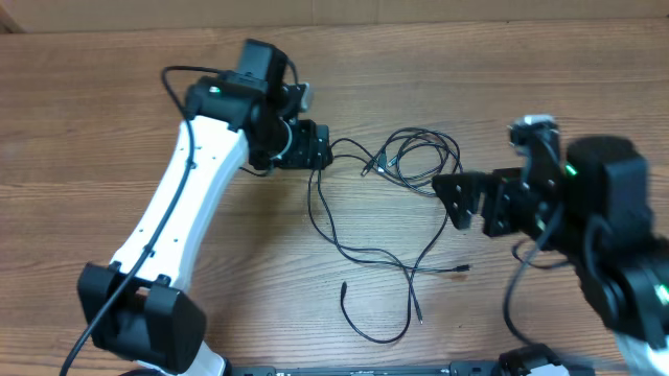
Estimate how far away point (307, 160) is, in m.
0.655
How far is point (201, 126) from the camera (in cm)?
48.9
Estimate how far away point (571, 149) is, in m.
0.430
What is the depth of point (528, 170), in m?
0.591
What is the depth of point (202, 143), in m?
0.481
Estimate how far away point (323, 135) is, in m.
0.684
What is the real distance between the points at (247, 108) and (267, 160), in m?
0.188
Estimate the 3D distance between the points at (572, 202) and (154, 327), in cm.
39.4
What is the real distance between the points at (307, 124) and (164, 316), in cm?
34.6
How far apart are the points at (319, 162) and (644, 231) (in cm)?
39.3
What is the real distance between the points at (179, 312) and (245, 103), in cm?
21.9
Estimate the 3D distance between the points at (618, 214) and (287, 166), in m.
0.412
